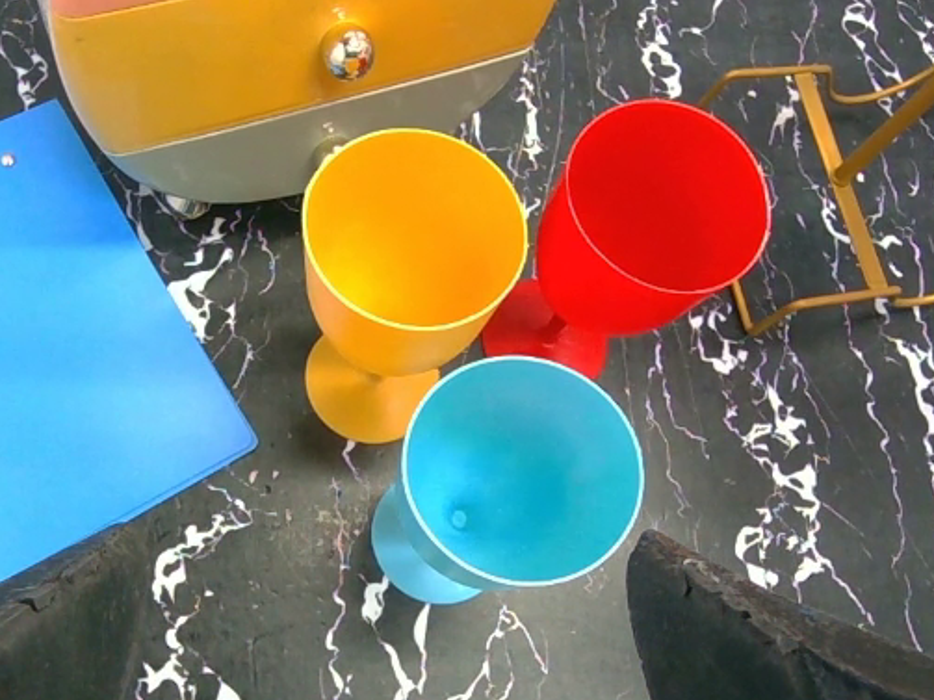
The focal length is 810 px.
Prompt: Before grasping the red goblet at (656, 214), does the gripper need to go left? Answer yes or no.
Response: no

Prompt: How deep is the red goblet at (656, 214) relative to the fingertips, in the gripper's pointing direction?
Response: In the pointing direction, the distance still to close between the jaws and the red goblet at (656, 214) is 23.3 centimeters.

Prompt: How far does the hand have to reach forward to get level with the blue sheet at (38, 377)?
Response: The blue sheet at (38, 377) lies ahead of the gripper tips, along the gripper axis, by 21.7 centimeters.

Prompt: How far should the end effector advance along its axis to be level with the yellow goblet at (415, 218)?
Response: The fingertips would come level with the yellow goblet at (415, 218) after a forward move of 21.3 centimeters.

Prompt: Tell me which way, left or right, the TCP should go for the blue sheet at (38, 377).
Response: Measured against the claw, the blue sheet at (38, 377) lies left.

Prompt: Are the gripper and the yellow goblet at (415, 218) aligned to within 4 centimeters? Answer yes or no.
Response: no

